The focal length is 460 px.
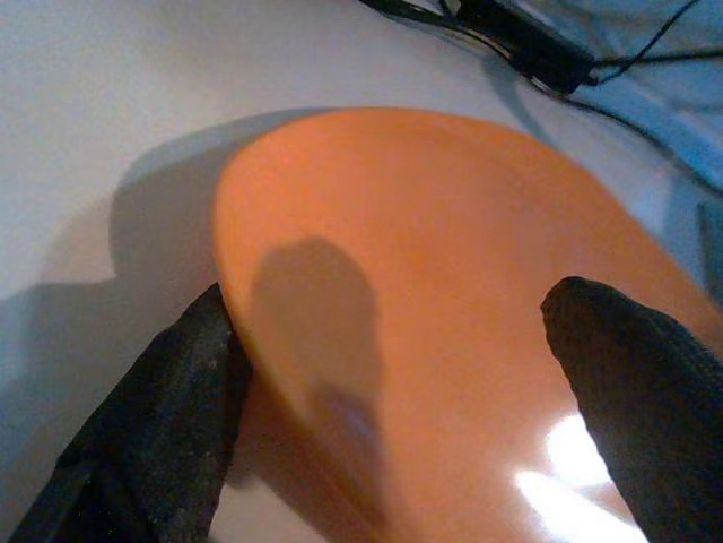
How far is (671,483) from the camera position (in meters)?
0.066

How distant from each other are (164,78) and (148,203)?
68mm

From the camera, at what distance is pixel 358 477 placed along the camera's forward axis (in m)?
0.080

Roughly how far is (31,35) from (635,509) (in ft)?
0.686

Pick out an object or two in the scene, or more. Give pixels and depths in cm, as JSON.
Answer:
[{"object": "orange plate", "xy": [452, 284], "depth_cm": 14.0}]

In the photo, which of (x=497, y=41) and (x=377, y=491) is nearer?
(x=377, y=491)

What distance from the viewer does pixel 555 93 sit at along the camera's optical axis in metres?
0.413

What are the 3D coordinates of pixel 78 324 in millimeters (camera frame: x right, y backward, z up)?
(-62, -98, -11)

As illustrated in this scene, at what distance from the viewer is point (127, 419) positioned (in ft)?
0.198

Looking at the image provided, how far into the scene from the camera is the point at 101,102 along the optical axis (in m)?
0.145

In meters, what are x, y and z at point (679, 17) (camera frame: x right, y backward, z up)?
(0.265, -0.379, 0.218)

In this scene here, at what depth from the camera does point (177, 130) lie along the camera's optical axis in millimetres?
153

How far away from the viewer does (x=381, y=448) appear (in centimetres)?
8.9

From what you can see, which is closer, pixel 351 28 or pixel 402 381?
pixel 402 381

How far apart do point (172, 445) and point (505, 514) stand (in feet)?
0.241

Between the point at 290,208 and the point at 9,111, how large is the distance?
0.086 meters

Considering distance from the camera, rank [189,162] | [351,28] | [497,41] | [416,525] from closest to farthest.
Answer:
[416,525] < [189,162] < [351,28] < [497,41]

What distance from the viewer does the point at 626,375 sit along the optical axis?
7.6cm
